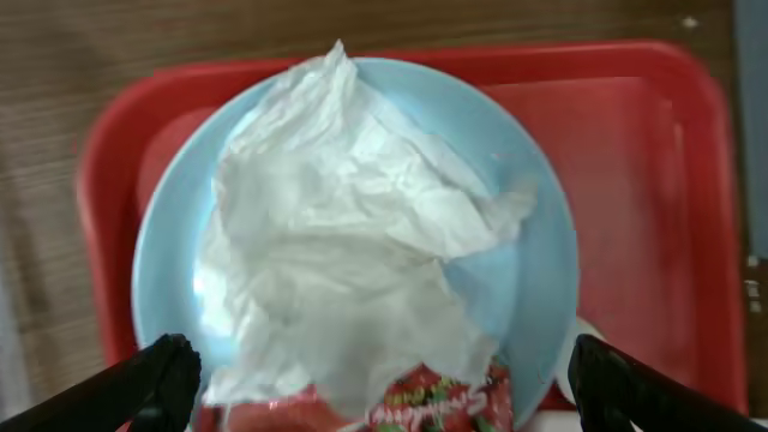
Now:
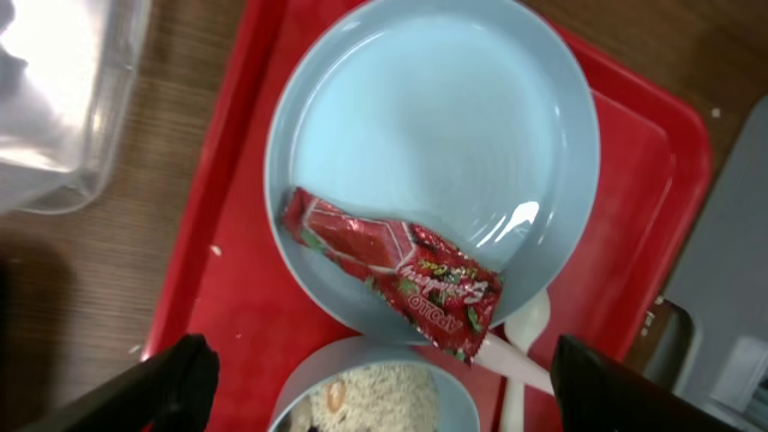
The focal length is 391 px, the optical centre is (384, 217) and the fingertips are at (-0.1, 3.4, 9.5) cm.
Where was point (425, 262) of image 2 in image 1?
[394, 397]
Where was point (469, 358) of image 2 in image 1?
out of view
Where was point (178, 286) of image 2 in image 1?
out of view
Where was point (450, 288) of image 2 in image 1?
[442, 406]
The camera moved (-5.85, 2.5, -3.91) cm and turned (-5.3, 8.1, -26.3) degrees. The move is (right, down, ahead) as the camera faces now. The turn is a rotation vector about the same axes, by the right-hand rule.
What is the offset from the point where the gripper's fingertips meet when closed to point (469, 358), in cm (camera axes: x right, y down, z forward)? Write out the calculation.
Same point in image 1: out of view, so can't triangulate
Depth ≈ 21.0 cm
Right of the camera = (x − centre x) × depth / focal length = (469 − 384) × 21.0 / 391 = 4.6 cm
Down from the camera = (y − centre y) × depth / focal length = (358 − 217) × 21.0 / 391 = 7.6 cm
Offset = (right, down, depth) − fingertips = (4.6, 7.6, 21.0) − (-0.1, 3.4, 9.5) = (4.7, 4.2, 11.5) cm
Would the fingertips close on that exact spot? no
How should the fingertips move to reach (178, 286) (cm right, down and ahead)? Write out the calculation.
Same point in image 1: out of view, so can't triangulate
Depth ≈ 18.6 cm
Right of the camera = (x − centre x) × depth / focal length = (178 − 384) × 18.6 / 391 = -9.8 cm
Down from the camera = (y − centre y) × depth / focal length = (286 − 217) × 18.6 / 391 = 3.3 cm
Offset = (right, down, depth) − fingertips = (-9.8, 3.3, 18.6) − (-0.1, 3.4, 9.5) = (-9.7, -0.1, 9.1) cm
Would the fingertips close on that exact spot? no
